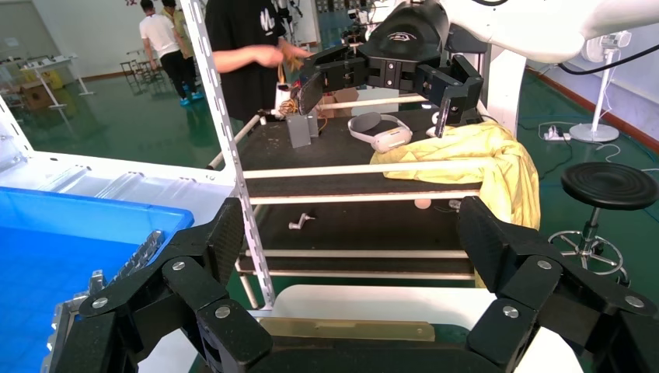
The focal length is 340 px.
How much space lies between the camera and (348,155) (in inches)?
57.71

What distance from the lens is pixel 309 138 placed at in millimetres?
1544

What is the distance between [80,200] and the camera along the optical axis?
1.660 feet

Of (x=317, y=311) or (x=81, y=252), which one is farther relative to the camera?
(x=317, y=311)

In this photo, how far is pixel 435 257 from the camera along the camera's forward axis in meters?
1.493

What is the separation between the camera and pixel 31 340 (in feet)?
1.275

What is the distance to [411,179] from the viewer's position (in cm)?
130.3

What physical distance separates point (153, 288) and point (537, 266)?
11.8cm

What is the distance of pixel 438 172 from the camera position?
1236mm

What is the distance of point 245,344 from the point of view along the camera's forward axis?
0.076m

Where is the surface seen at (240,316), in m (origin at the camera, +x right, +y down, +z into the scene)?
(-0.022, 0.032, 0.084)

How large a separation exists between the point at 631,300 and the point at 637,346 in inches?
0.77

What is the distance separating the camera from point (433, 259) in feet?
4.905

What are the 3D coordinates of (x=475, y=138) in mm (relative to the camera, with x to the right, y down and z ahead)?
(526, -189, 1224)

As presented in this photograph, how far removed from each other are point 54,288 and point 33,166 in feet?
1.443

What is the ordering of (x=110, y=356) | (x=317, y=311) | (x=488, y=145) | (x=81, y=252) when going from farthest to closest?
(x=488, y=145)
(x=317, y=311)
(x=81, y=252)
(x=110, y=356)

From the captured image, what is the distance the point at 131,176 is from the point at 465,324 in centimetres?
79.6

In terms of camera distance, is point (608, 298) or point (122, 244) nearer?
point (608, 298)

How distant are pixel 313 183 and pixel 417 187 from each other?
0.397m

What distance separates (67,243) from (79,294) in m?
0.149

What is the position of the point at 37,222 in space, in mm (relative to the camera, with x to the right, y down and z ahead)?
(-470, 51, 538)

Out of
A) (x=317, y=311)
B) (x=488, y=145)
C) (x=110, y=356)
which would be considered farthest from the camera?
(x=488, y=145)

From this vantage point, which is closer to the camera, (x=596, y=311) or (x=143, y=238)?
(x=596, y=311)
